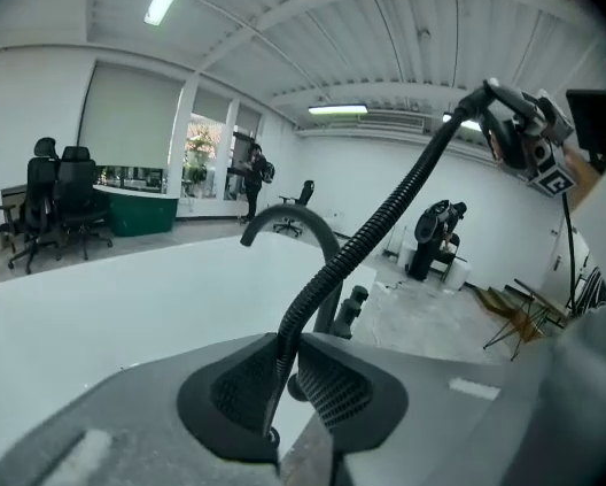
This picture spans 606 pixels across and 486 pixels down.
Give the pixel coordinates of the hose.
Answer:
(373,226)

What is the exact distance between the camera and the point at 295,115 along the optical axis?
3672 mm

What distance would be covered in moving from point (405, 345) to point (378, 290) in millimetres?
834

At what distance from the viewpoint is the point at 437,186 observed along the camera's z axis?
3028mm

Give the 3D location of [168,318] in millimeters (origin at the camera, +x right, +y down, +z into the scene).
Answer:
(-510, 290, 510)

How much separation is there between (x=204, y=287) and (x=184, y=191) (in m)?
2.958

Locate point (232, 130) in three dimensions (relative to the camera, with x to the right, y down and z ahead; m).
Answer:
(-1.371, -2.304, 2.985)

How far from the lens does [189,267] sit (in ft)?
2.061

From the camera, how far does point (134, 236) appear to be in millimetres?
1692

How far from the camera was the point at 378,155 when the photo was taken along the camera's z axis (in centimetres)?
354.4

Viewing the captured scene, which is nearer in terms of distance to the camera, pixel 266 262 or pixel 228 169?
pixel 266 262

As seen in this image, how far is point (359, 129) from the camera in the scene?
335.2cm

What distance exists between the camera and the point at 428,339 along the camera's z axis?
1259mm

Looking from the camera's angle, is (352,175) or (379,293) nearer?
(379,293)

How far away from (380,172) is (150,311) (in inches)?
167.77

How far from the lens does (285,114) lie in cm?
350.8

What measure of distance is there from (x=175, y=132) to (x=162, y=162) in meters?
0.554

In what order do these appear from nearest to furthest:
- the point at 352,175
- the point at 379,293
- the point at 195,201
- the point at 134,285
the point at 134,285 < the point at 379,293 < the point at 195,201 < the point at 352,175
